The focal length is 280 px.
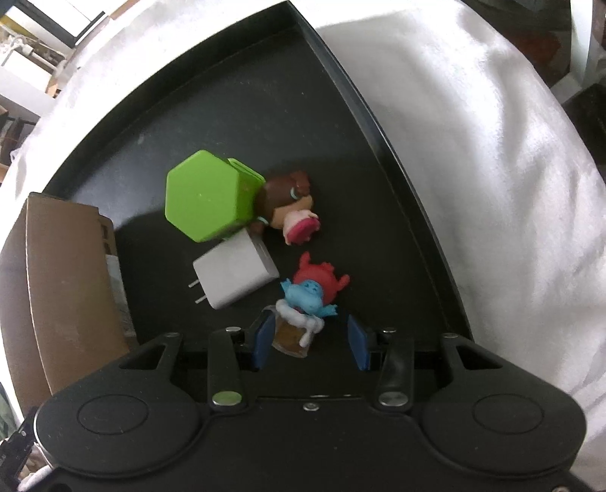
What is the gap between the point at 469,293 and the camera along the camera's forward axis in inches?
5.78

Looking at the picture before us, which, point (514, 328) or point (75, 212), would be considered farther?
point (75, 212)

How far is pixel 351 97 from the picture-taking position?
0.16 m

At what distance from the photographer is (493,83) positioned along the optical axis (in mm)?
143

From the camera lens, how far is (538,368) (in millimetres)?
127

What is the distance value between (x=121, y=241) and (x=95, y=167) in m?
0.12

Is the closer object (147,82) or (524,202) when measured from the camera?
(524,202)

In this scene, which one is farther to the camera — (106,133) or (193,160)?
(106,133)

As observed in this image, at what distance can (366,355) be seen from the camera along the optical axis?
90 mm

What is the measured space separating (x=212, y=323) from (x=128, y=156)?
7.47 inches

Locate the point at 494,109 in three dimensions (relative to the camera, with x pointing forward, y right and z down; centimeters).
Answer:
(14.2, 12.4, -9.5)

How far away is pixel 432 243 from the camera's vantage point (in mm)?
136

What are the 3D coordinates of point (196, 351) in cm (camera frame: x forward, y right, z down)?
(8.2, -3.7, 3.2)

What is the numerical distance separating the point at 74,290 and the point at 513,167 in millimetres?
305

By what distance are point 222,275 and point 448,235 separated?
0.453 feet

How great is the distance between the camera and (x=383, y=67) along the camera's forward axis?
0.17 meters

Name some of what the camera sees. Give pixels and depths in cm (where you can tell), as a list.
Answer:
- white charger [235, 276]: 16.5 cm
- cardboard box [64, 284]
- brown-haired doll [287, 208]: 15.9 cm
- green hexagonal box [204, 197]: 14.1 cm
- tray [246, 94]: 20.2 cm

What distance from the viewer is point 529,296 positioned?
13.5 cm
